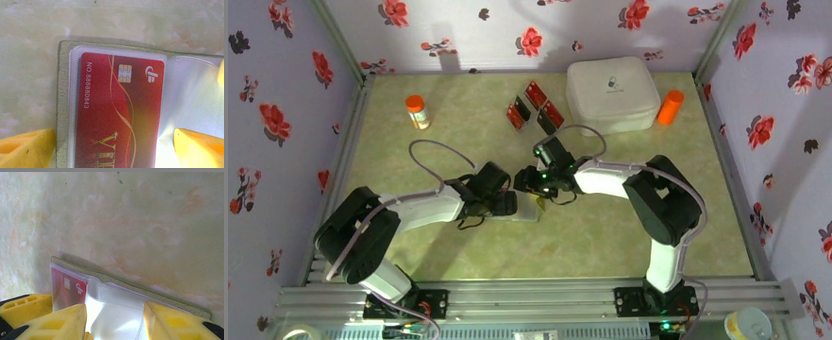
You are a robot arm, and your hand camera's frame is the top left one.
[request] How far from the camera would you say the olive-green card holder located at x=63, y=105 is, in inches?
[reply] 3.6 in.
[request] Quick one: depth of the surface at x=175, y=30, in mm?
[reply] 106 mm.
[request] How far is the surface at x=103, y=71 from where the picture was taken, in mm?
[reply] 86 mm.
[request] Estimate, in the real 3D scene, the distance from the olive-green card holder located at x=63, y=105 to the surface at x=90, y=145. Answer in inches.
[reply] 1.2 in.
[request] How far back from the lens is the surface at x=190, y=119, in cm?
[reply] 10.7 cm.
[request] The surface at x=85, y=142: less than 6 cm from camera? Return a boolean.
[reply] False
